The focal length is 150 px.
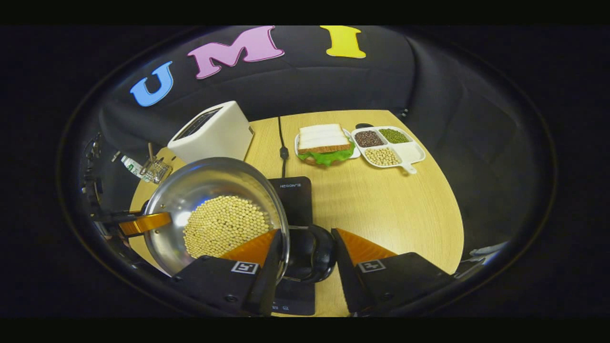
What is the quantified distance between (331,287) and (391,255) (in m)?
0.128

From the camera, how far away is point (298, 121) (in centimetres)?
37.1

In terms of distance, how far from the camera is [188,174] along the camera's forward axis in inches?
6.95

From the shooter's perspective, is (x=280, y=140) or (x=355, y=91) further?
(x=355, y=91)

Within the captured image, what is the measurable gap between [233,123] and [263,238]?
0.912 ft

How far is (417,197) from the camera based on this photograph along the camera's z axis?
20.1cm

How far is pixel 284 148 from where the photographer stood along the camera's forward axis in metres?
0.291

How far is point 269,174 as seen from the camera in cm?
27.5

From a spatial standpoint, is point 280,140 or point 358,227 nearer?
point 358,227

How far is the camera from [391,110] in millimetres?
508

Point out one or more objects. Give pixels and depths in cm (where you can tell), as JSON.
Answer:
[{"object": "sandwich plate", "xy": [326, 142]}, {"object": "divided bean tray", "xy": [391, 146], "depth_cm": 26.1}, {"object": "cooktop", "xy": [295, 191]}, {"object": "pot", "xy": [209, 191], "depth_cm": 20.5}]

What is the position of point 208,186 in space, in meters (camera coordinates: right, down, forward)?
(-0.164, 0.006, 0.201)

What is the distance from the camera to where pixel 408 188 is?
215 millimetres

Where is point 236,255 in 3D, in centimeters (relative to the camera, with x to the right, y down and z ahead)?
(-5.1, 6.1, 8.4)

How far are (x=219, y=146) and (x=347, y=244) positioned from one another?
27.4 centimetres

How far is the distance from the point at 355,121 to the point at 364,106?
27.4cm

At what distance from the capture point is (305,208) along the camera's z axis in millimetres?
200
